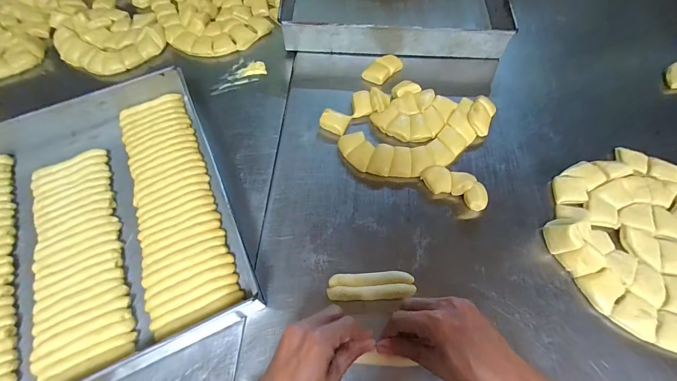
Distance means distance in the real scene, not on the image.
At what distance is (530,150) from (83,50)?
815mm

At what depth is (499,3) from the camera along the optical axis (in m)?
0.62

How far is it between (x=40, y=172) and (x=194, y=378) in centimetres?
38.5

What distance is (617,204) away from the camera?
1.462ft

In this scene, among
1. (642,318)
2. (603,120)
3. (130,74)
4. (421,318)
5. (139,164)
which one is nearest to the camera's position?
(421,318)

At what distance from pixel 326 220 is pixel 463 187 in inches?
7.66

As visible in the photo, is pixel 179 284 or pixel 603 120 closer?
pixel 179 284

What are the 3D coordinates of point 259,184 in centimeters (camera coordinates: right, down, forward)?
(-11.9, -0.9, 48.7)

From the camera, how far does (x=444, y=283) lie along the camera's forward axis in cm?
41.6

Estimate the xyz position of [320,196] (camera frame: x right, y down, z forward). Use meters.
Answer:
(-0.026, 0.009, 0.463)

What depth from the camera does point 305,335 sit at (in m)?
0.29

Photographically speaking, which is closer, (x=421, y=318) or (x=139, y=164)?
(x=421, y=318)

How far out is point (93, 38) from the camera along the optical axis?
0.63m

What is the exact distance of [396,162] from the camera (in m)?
0.48

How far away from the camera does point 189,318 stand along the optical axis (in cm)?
38.2

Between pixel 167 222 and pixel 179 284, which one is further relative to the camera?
pixel 167 222

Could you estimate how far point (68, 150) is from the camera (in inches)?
20.85

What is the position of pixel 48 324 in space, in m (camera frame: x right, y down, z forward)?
(-0.337, 0.155, 0.377)

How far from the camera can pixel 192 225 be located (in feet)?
1.44

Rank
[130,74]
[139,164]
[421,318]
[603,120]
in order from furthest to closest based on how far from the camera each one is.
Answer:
[130,74] → [603,120] → [139,164] → [421,318]

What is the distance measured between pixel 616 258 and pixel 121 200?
676 millimetres

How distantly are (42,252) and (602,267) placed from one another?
71.3cm

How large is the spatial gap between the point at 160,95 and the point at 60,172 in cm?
18.8
